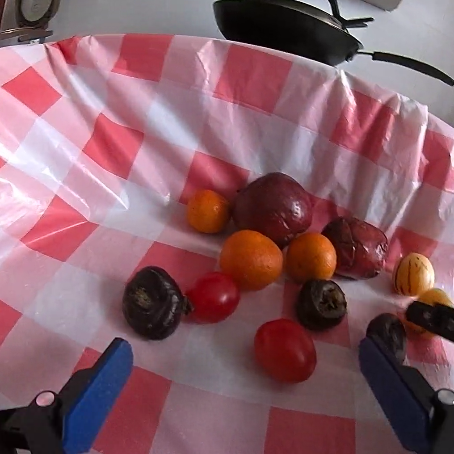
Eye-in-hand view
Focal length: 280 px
<question>Someone told to hand over the left one of the yellow fruit at (413, 276) and the small glossy red tomato at (284, 348), as seen in this photo, gives the yellow fruit at (413, 276). Was that wrong?
[A] no
[B] yes</question>
<answer>B</answer>
<question>If the small glossy red tomato at (284, 348) stays put and the yellow fruit at (413, 276) is nudged so they separate, which way is the yellow fruit at (413, 276) nudged, left or right, as the camera sees it?
[A] right
[B] left</question>
<answer>A</answer>
<question>If the picture were mirrored top-to-bottom, would the yellow fruit at (413, 276) then sit nearer the top edge than the small glossy red tomato at (284, 348)?
[A] yes
[B] no</question>
<answer>B</answer>
